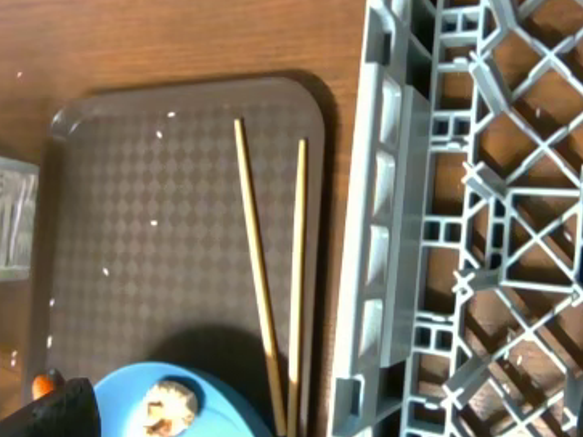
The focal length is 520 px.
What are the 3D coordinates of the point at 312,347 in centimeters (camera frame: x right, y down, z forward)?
(1.5, 9.1, 36.4)

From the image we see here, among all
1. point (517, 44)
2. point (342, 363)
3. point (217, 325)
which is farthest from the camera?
point (217, 325)

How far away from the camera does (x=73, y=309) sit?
0.487 m

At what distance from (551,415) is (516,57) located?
21.7cm

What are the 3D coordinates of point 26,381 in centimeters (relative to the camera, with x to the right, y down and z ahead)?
(-24.8, 15.4, 51.2)

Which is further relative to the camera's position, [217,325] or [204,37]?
[204,37]

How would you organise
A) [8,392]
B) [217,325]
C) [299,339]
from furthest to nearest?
[8,392], [217,325], [299,339]

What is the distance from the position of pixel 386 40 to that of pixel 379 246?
11.1 cm

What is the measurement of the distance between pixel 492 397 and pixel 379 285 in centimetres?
10.6

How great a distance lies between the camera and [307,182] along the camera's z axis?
37.5 centimetres

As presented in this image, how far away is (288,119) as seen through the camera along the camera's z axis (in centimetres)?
39.0

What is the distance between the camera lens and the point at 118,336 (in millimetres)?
458

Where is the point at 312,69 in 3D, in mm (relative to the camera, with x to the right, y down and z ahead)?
(16, -110, 389)

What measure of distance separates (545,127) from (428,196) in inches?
3.22

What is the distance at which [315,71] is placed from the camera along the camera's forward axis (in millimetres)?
387

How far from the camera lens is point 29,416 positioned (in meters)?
0.078

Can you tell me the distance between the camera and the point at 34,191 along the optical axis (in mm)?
505

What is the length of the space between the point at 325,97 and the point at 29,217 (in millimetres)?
304

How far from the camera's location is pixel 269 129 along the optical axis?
397mm

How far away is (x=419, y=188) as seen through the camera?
31.5 cm

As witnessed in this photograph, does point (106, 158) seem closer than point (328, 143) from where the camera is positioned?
No

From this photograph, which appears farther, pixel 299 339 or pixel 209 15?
pixel 209 15

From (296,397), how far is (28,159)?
36.2cm
